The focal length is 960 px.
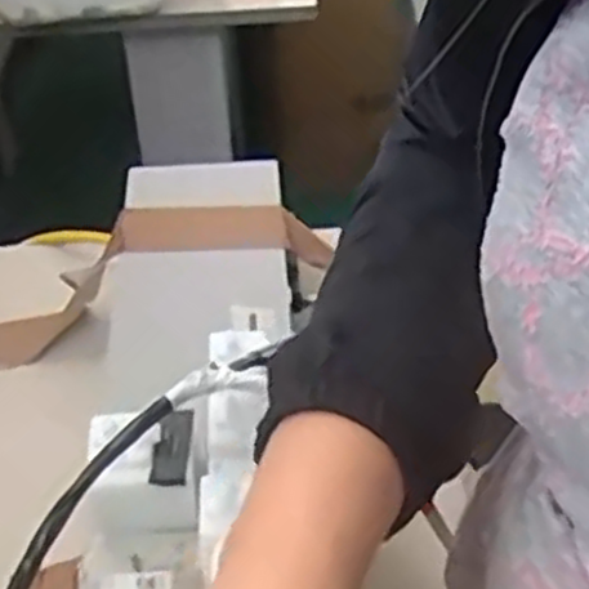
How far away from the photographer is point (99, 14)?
3.715 ft

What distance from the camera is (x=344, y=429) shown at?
12.35 inches

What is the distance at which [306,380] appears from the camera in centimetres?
33.6

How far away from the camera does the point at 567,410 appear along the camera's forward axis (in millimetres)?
254

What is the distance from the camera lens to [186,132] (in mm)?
1248

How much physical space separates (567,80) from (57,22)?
3.239 ft

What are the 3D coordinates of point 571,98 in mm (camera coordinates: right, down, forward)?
(72, -51, 252)

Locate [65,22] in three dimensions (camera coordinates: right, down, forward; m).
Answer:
(-0.268, -0.317, 1.133)

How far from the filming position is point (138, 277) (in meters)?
0.635

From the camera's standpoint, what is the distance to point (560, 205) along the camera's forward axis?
0.253m

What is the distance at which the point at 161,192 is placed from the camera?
701mm

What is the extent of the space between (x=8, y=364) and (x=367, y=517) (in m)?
0.437

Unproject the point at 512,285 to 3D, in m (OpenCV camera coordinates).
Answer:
(0.061, -0.002, 0.269)

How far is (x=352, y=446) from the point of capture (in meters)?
0.311
